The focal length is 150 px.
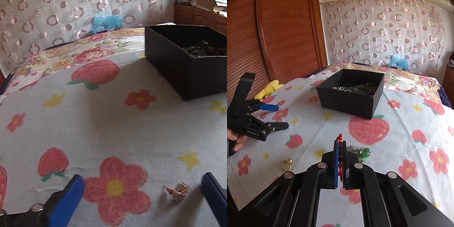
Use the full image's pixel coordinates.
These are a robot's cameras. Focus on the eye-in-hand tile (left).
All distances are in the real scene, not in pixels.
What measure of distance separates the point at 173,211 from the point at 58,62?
1.105 m

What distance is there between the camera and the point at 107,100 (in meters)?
0.184

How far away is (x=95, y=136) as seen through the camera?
150 mm

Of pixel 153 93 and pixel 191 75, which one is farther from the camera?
pixel 153 93

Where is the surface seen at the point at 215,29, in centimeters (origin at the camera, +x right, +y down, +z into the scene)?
(101.4, -96.6, 121.3)

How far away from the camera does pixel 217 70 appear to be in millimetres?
138

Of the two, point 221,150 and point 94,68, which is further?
point 94,68

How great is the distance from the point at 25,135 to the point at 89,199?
117mm

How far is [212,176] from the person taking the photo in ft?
0.281

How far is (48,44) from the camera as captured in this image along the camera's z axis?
68.05 inches

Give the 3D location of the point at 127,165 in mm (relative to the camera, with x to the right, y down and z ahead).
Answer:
(11, 43, 123)

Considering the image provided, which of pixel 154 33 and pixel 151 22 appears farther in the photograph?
pixel 151 22

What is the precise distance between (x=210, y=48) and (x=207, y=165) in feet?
0.614

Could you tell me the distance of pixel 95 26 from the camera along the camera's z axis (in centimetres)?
173.3

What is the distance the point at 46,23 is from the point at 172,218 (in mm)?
2081

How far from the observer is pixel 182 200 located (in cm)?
9.3

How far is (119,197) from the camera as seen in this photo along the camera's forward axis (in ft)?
0.342
